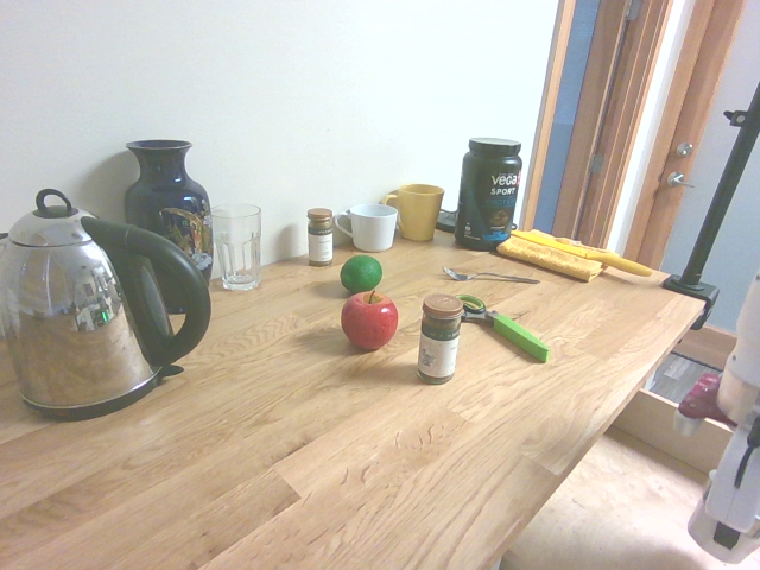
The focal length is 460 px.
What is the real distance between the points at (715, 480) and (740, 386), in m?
0.094
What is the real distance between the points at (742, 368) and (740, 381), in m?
0.013
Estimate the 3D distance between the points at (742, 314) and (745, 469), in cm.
14.6
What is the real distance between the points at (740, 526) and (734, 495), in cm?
3.0
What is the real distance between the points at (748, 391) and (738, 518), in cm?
11.7
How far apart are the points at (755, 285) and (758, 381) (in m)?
0.091
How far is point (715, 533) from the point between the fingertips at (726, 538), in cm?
1.5
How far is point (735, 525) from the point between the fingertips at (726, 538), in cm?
14.4
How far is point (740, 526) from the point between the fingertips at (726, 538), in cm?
14.5
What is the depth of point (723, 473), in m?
0.432
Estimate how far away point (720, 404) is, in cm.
48.6
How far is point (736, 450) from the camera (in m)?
0.432
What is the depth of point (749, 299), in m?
0.446
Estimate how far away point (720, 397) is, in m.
0.487
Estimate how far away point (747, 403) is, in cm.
45.1
